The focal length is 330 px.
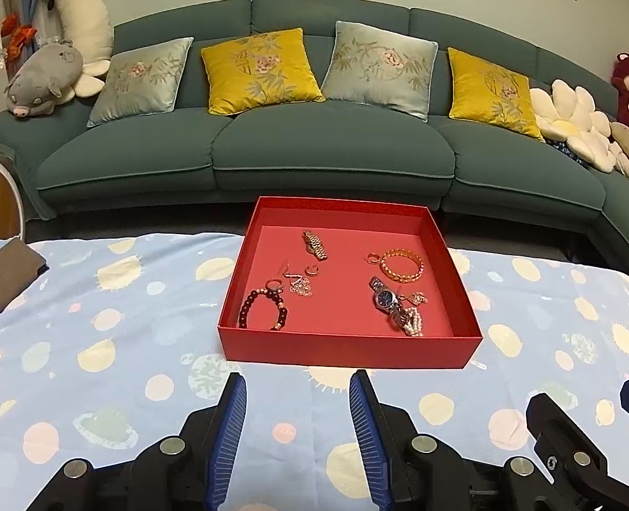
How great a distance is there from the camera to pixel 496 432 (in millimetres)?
245

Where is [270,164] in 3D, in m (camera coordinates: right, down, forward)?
(-0.120, -0.258, 0.912)

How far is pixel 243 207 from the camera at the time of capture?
1317 millimetres

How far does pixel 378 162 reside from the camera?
2.986 feet

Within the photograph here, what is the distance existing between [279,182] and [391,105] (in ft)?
1.93

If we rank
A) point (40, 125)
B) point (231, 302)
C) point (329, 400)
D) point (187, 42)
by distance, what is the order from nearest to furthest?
1. point (329, 400)
2. point (231, 302)
3. point (40, 125)
4. point (187, 42)

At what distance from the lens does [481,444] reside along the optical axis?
237 mm

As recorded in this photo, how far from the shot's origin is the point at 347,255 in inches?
17.51

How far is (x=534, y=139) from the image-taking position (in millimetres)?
1089

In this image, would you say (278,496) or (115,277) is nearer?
(278,496)

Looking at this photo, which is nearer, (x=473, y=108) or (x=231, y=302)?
(x=231, y=302)

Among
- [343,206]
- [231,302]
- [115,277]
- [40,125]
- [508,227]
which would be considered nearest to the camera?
[231,302]

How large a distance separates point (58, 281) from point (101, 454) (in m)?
0.29

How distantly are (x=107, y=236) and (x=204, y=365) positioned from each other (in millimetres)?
1154

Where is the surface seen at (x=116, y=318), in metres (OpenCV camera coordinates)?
(-0.232, 0.067, 0.338)

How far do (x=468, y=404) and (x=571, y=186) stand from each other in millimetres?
1075

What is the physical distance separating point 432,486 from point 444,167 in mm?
991

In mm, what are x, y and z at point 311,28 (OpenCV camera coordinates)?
(-2, -1027, 1250)

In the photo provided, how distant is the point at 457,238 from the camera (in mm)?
1211

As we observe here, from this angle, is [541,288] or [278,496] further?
[541,288]

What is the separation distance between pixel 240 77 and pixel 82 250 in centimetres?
94.7

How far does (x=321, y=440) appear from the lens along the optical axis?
0.24 metres

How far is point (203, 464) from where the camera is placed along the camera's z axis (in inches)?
2.54
